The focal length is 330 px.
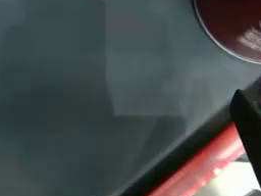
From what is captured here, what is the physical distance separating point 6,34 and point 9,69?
0.73 inches

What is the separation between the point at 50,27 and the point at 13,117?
0.048 m

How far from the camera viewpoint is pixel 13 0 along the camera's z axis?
165 mm

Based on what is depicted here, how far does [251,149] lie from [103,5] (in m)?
0.096

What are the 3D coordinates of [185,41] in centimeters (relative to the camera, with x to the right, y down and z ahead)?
(2.5, -2.7, 16.7)

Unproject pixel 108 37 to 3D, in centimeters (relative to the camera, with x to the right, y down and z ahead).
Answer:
(-1.1, -2.9, 16.5)

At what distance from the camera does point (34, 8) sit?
0.541 feet

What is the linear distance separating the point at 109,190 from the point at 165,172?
27 millimetres

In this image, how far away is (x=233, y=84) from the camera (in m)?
0.164

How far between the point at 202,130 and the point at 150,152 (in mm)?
26

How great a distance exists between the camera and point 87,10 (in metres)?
0.166

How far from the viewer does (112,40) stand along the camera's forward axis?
16.5cm

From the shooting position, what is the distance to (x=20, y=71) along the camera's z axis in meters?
0.159

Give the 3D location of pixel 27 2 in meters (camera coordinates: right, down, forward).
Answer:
(-0.052, -0.048, 0.165)

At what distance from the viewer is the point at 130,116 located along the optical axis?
158 mm

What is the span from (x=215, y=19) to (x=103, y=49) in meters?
0.052

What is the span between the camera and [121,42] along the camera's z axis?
0.540 ft

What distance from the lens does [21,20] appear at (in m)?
0.163
